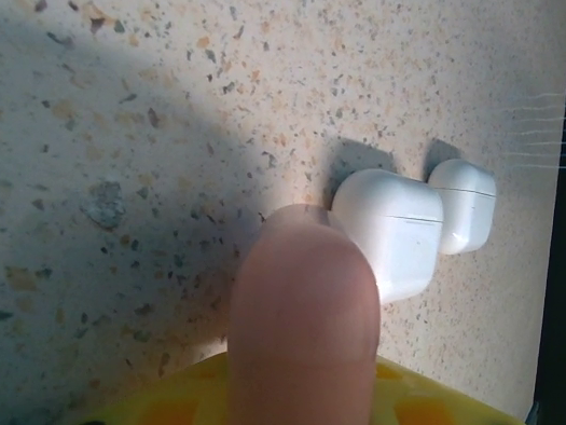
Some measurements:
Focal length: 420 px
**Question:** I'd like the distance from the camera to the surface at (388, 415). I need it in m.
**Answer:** 0.060 m

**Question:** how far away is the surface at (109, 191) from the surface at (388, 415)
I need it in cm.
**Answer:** 6.1 cm

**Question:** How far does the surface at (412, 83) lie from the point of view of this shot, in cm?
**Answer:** 17.7 cm

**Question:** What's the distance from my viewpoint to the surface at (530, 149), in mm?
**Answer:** 401 mm

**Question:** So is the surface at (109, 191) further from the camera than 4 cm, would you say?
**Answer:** Yes

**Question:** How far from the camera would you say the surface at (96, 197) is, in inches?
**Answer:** 3.0 in

